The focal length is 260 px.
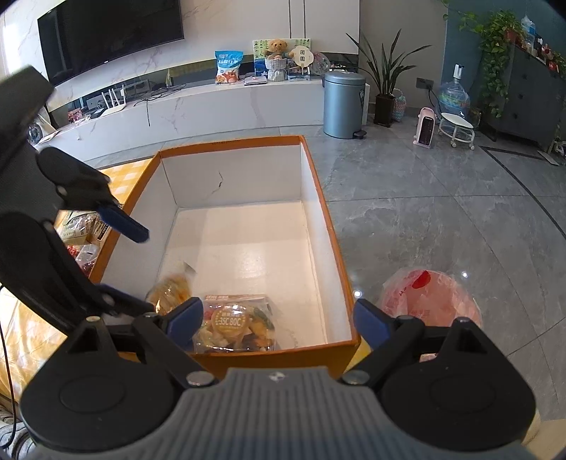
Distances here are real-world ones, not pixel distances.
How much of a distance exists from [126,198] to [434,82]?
224.7 cm

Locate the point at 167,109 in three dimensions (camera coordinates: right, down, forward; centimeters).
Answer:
(-70.2, -82.2, 144.8)

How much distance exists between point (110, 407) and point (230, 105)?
1.705 metres

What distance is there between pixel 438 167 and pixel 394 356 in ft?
4.982

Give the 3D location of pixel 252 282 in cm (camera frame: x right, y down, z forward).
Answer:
(-3.1, 5.2, 32.0)

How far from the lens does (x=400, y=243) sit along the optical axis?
34.97 inches

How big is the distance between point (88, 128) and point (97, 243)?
1.748 meters

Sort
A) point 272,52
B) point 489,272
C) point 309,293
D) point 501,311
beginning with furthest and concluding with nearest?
point 272,52 > point 489,272 > point 501,311 > point 309,293

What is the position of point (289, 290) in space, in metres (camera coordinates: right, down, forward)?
(0.013, 0.060, 0.309)

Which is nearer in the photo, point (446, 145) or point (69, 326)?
point (69, 326)

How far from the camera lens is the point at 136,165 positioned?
1.868 ft

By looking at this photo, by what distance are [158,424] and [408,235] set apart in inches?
39.89

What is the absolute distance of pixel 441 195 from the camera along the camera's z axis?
42.41 inches

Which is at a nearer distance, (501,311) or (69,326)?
(69,326)

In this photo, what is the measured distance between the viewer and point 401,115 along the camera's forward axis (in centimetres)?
165.3

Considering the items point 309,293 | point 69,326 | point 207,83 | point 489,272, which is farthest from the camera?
point 207,83

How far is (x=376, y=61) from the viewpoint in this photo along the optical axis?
4.785ft

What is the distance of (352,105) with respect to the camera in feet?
4.356

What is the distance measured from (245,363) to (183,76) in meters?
1.932

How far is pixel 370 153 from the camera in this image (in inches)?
52.71

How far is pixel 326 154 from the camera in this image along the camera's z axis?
1343 mm

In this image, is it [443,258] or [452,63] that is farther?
[452,63]

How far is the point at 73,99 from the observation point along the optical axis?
4.727ft
